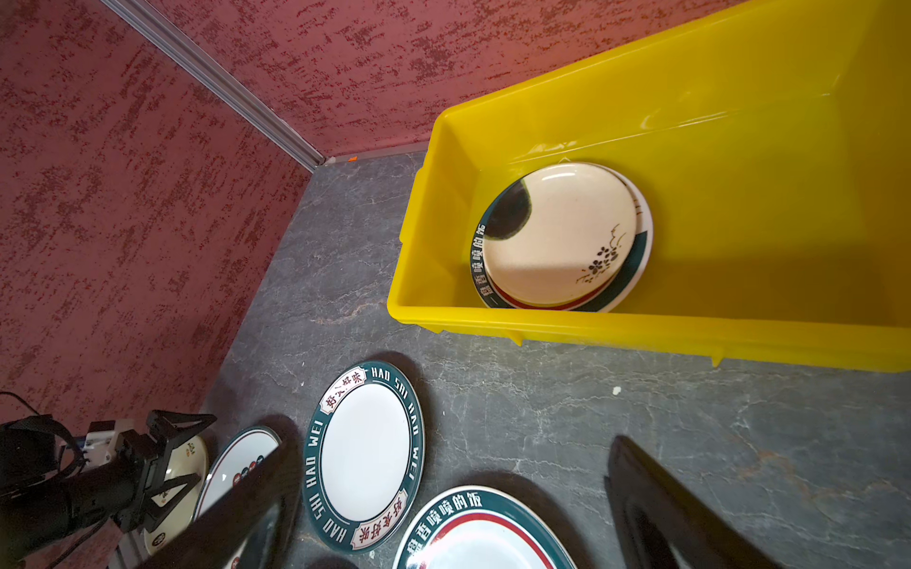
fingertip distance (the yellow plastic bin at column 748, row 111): 15.4 inches
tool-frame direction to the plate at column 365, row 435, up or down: down
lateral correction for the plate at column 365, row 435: left
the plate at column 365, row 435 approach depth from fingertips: 7.8 inches
